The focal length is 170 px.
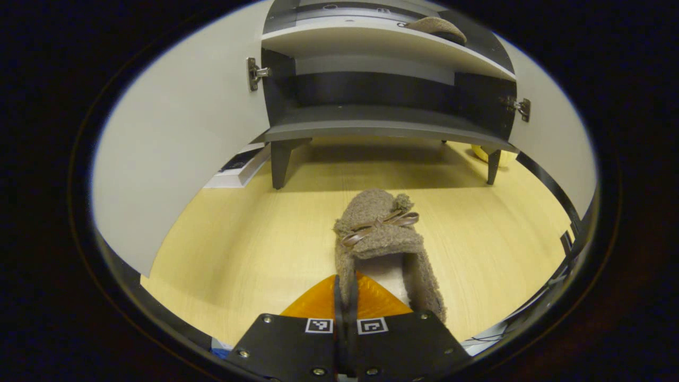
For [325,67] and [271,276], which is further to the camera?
[325,67]

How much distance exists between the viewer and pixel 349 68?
339 mm

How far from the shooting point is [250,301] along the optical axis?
0.140m

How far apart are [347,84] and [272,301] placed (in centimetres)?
54.0

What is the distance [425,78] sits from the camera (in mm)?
338

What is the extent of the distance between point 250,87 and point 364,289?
273 millimetres

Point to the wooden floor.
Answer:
[244,249]

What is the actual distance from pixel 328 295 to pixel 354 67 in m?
0.528

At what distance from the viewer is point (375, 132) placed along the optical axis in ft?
0.708

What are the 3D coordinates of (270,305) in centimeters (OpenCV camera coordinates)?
(-8.1, 14.4, 14.0)

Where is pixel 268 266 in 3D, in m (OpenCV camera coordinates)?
(-0.093, 0.105, 0.184)

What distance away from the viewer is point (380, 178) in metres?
0.319

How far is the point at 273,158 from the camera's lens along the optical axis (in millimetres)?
270

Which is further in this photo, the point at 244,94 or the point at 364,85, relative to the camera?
the point at 364,85

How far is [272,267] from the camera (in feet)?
0.601

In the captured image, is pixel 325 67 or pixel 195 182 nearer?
pixel 195 182

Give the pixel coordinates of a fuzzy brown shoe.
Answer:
[379, 239]

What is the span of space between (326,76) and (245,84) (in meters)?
0.307

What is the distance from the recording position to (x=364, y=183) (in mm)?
306
